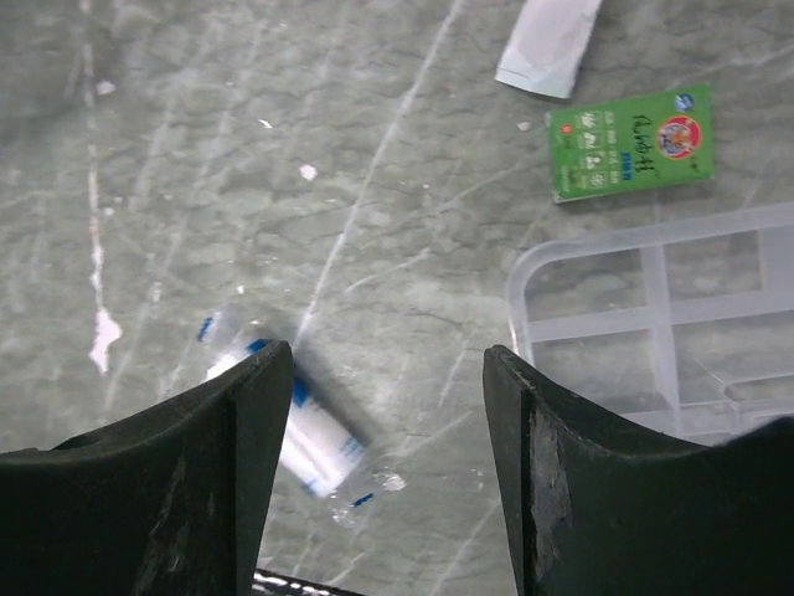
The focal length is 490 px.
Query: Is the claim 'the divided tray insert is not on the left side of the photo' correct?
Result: yes
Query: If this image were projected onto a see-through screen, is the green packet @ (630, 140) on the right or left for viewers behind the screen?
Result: left
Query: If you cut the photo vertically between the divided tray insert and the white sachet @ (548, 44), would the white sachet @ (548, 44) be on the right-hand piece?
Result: no
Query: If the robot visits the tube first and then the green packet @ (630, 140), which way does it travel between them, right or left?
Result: right
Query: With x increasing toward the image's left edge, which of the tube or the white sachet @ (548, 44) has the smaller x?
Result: the white sachet
